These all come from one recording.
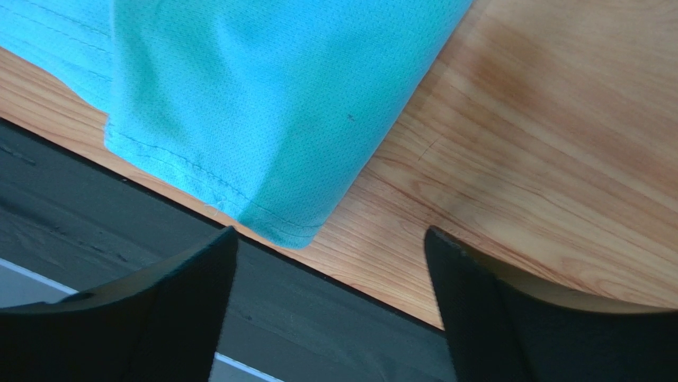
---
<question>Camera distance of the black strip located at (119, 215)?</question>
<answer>18.7 centimeters.</answer>
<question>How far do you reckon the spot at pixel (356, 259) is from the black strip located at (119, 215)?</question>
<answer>13.2 centimeters.</answer>
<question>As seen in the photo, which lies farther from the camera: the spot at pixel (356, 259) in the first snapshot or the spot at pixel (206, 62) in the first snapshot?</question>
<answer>The spot at pixel (356, 259) in the first snapshot.</answer>
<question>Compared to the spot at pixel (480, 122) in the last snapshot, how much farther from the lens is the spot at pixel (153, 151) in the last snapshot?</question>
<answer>2.0 centimeters.</answer>
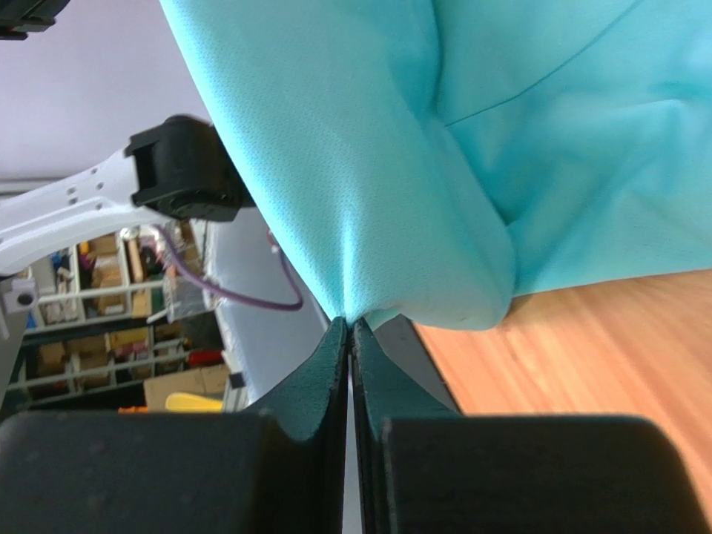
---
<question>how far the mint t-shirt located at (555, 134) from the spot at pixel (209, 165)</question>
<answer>30.4 centimeters.</answer>
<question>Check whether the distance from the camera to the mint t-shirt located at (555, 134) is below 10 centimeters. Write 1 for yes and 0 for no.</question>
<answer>0</answer>
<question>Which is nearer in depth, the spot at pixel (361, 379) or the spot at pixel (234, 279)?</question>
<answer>The spot at pixel (361, 379).</answer>
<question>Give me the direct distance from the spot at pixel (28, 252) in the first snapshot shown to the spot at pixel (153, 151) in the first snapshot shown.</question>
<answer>15.7 centimeters.</answer>
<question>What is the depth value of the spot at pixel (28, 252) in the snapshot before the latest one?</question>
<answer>22.2 centimeters.</answer>
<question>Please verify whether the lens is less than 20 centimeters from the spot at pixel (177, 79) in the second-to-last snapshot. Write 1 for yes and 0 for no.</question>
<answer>1</answer>
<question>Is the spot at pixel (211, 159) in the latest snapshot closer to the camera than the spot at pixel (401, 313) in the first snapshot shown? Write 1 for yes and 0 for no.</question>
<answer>0</answer>
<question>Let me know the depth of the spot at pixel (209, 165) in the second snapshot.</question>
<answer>42.0 centimeters.</answer>
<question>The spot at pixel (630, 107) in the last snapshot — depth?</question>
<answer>17.9 centimeters.</answer>
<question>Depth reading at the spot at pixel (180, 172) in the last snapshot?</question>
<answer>40.9 centimeters.</answer>
